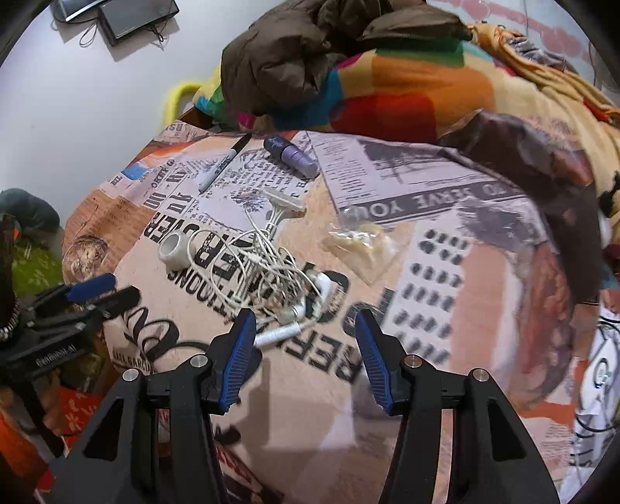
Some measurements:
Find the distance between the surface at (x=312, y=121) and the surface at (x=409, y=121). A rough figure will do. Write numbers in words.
One hundred sixty-nine millimetres.
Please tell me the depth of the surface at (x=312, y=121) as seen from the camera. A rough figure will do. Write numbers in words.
Three hundred sixty-eight millimetres.
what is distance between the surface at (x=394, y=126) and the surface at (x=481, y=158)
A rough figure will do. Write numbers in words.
One hundred thirty-four millimetres.
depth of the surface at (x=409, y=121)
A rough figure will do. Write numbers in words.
Two hundred seventy-two millimetres.
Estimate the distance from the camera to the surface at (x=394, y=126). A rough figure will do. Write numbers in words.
Two hundred ninety millimetres.
